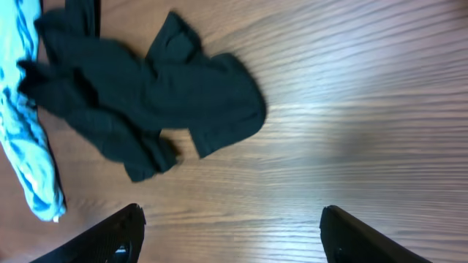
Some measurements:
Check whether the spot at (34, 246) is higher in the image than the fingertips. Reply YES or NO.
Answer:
NO
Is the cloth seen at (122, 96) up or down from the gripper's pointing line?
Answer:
down
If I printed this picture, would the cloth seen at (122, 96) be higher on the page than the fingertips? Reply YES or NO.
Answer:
YES
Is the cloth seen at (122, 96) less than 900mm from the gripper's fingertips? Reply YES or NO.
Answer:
YES
